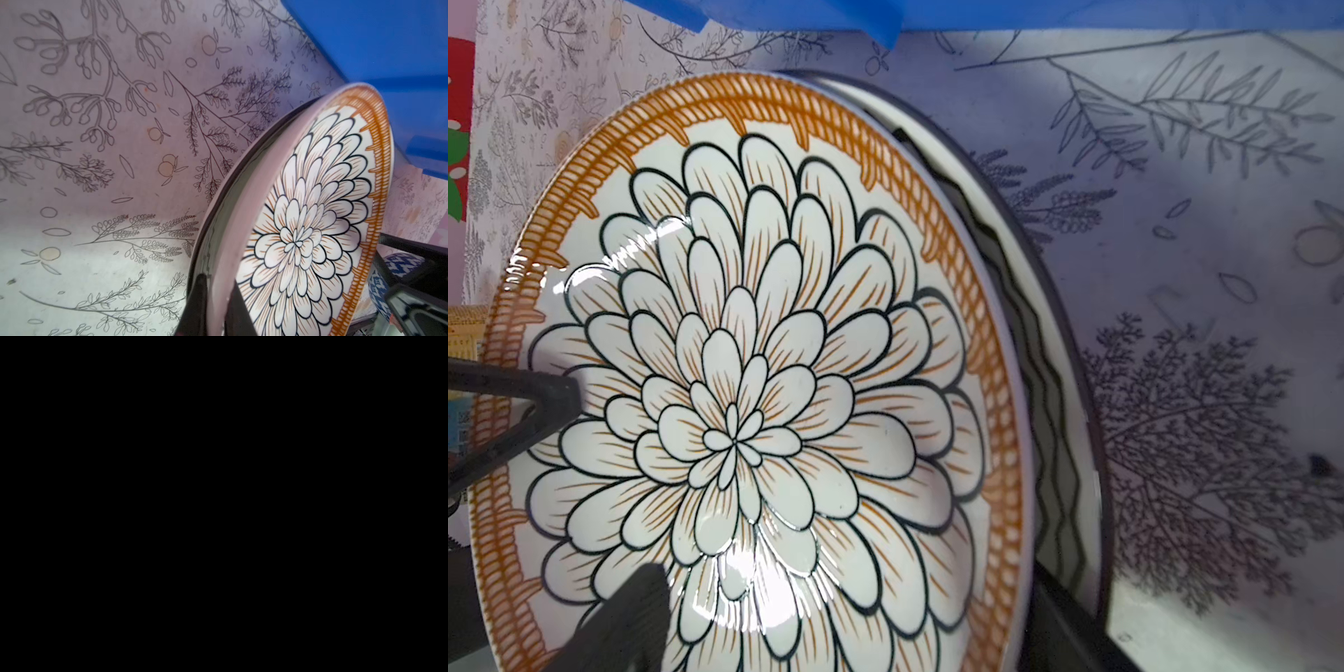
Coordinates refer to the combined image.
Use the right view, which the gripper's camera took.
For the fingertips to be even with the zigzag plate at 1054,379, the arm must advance 0.013 m.
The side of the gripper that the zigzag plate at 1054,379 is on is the right.
